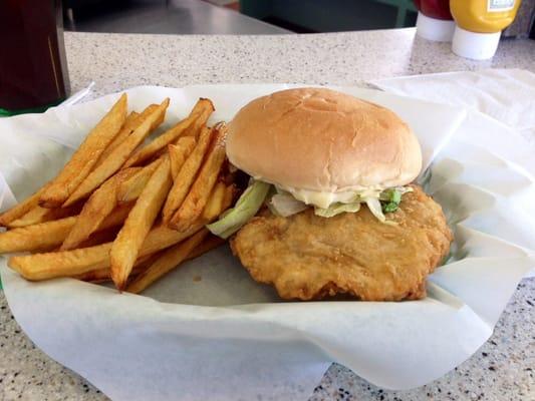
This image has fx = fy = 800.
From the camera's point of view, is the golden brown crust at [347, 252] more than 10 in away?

Yes.

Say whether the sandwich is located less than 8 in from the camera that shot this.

No.

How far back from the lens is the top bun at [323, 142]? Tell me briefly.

The camera is 18.4 in from the top bun at [323, 142].

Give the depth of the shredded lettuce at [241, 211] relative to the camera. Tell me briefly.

The camera is 19.3 in from the shredded lettuce at [241, 211].

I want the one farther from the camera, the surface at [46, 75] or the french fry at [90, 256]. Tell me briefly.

The surface at [46, 75], by depth.

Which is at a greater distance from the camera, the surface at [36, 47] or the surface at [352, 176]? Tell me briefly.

The surface at [36, 47] lies farther out.

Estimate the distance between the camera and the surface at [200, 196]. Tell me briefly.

18.6 in from the camera.

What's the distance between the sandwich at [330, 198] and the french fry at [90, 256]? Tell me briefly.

Estimated: 5.5 in.

